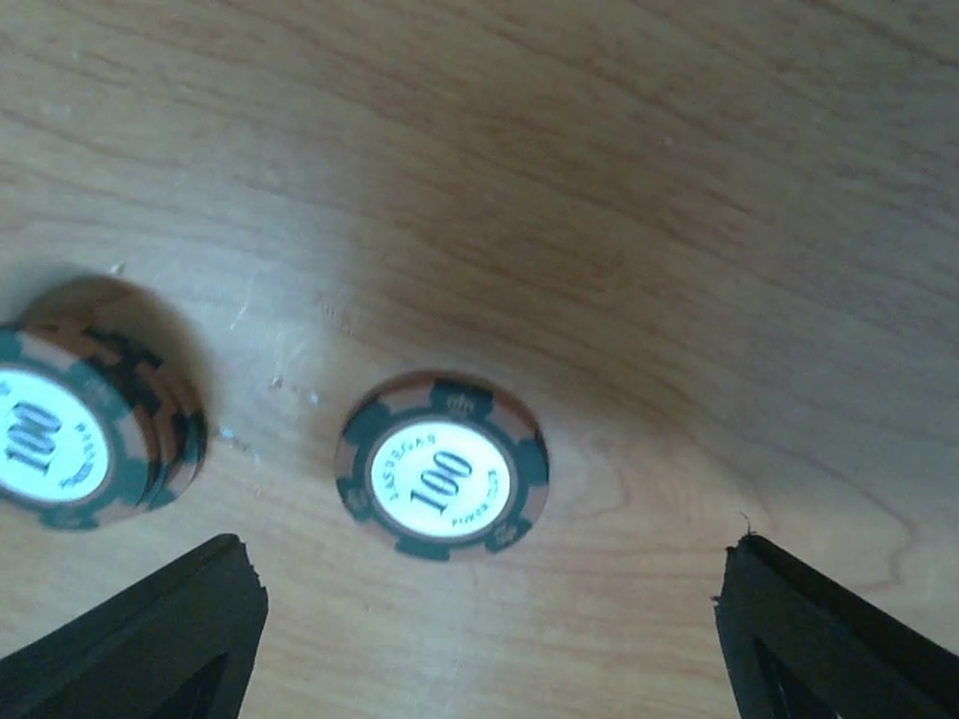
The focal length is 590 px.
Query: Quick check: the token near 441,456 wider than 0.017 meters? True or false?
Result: True
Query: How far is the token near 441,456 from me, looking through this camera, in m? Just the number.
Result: 0.106
